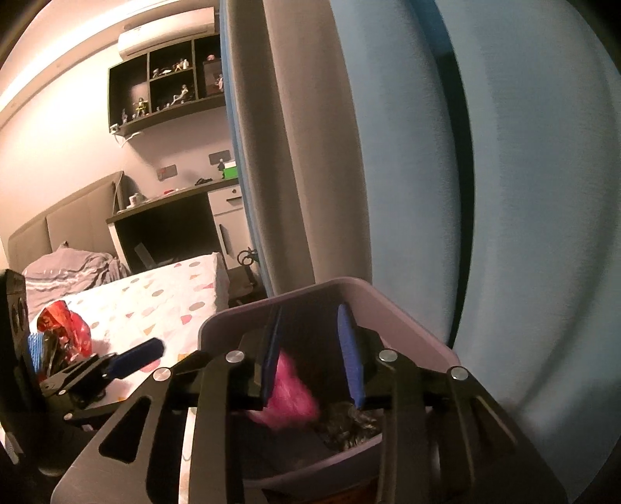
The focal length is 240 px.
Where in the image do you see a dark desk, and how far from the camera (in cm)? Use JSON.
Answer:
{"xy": [162, 228], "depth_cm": 148.7}

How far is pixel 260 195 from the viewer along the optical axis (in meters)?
0.42

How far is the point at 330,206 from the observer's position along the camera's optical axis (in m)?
0.33

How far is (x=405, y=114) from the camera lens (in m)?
0.16

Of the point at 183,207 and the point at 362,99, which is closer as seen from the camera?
the point at 362,99

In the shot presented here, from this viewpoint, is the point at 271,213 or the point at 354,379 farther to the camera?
the point at 271,213

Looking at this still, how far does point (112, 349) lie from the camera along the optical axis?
0.29 metres

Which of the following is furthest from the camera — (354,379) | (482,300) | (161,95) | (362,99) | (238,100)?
(161,95)

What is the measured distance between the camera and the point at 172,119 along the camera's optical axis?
148.2cm

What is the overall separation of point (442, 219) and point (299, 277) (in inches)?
13.41

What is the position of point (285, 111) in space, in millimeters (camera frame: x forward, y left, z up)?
(298, 34, 203)

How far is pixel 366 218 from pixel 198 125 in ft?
6.26

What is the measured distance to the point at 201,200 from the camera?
4.492 ft

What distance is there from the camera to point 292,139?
1.030 feet

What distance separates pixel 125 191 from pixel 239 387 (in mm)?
2107

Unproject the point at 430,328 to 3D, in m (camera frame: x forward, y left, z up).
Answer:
(0.221, -0.128, -0.078)

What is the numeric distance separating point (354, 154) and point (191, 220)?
143.3cm

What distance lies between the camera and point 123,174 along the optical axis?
1.44 m
